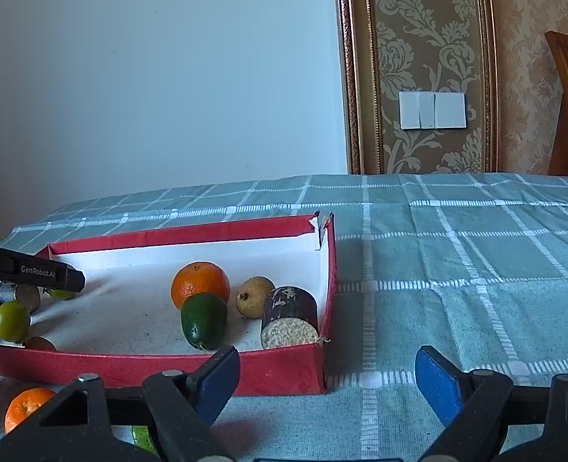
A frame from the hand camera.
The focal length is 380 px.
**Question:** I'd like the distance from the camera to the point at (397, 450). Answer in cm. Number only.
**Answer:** 14.9

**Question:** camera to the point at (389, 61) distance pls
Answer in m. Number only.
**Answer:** 0.791

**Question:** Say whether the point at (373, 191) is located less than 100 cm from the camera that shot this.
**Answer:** yes

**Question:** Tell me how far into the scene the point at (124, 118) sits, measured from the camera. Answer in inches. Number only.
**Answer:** 34.0

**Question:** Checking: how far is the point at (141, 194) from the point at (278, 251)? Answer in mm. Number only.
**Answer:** 458

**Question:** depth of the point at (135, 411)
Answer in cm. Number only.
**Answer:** 8.2

